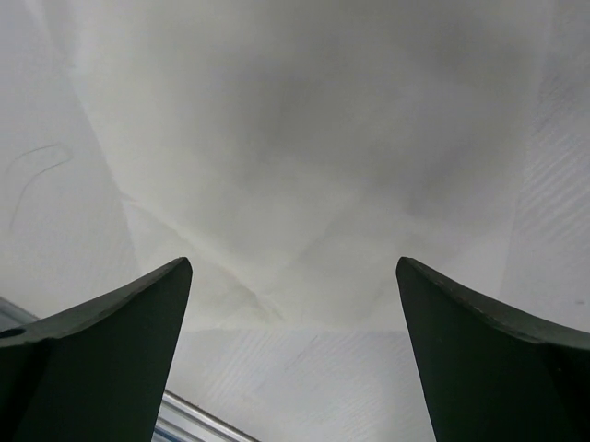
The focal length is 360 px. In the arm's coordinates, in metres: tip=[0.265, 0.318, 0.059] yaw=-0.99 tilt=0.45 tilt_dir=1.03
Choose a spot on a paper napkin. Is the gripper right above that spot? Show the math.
Paper napkin: pixel (304, 166)
Going straight down, the gripper lands at: (312, 220)
Offset right in the image ~ -0.004 m
Offset up in the image ~ 0.029 m
Image right, in the arm's axes = (cos(yaw), sin(yaw)) = (cos(-0.99), sin(-0.99)) = (0.549, -0.836)
Image up, in the arm's axes = (-sin(yaw), cos(yaw)) = (0.836, 0.549)
Move = offset right * image right + offset up * image up = -0.004 * (0.549, -0.836) + 0.029 * (0.836, 0.549) = (0.022, 0.019) m
New position = tip + move = (0.265, 0.318) + (0.022, 0.019) = (0.287, 0.337) m
Distance to move = sqrt(0.022**2 + 0.019**2) = 0.029 m
Lined up (within 0.02 m)? 0.029 >= 0.02, so no
